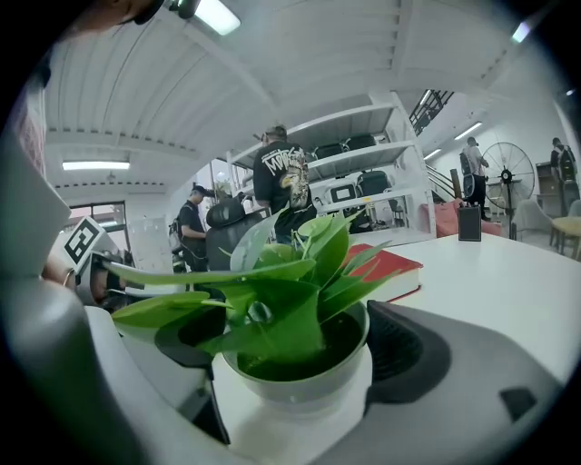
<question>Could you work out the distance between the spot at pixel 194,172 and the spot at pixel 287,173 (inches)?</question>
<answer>It comes to 131.0 inches.</answer>
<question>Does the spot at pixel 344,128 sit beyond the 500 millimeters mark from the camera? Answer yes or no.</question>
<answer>yes</answer>
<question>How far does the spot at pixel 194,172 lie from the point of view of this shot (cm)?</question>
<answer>The spot at pixel 194,172 sits about 279.8 centimeters away.</answer>
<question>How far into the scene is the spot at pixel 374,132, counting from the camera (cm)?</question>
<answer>About 135.5 centimeters from the camera.</answer>
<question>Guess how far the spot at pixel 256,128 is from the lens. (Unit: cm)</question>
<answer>The depth is 220.1 centimeters.</answer>
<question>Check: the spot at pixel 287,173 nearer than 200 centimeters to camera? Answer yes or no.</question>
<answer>yes</answer>
